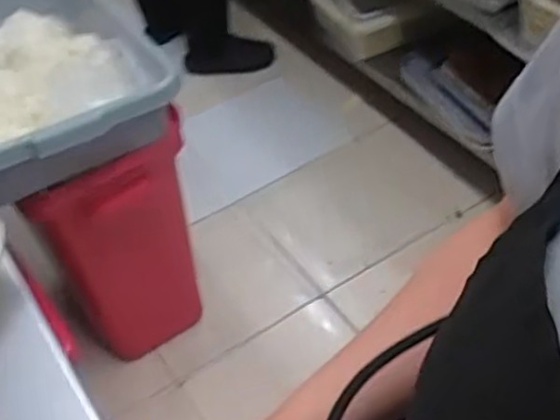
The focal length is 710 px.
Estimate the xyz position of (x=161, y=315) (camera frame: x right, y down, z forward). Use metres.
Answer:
(-0.256, 0.230, 1.521)

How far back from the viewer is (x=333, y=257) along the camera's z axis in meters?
1.758

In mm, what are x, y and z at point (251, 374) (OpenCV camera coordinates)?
(-62, 357, 1514)

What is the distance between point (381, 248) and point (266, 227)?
29.9 centimetres

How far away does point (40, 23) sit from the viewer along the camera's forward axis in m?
1.379

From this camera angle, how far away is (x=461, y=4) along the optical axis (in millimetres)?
1648

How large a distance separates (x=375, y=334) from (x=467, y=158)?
1520 millimetres

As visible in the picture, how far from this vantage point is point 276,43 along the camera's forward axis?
8.061ft

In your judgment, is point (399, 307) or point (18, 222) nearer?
point (399, 307)

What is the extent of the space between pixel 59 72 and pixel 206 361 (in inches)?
27.27

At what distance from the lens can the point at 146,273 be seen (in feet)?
4.659

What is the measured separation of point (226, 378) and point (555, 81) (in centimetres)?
128.1

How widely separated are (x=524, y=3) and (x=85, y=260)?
101.0 cm

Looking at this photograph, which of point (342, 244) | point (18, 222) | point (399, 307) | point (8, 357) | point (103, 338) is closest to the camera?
point (399, 307)

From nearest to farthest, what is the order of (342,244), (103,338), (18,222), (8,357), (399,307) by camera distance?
(399,307) → (8,357) → (18,222) → (103,338) → (342,244)

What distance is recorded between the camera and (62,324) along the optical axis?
4.379ft

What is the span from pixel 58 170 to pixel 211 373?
0.629 metres

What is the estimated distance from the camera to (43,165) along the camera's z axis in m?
1.059

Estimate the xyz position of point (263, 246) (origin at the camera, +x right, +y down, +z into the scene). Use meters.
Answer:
(-0.042, 0.094, 1.791)

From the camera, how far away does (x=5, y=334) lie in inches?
24.68

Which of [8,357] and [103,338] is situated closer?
[8,357]

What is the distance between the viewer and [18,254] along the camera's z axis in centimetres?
119.3

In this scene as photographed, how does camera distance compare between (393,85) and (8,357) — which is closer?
(8,357)
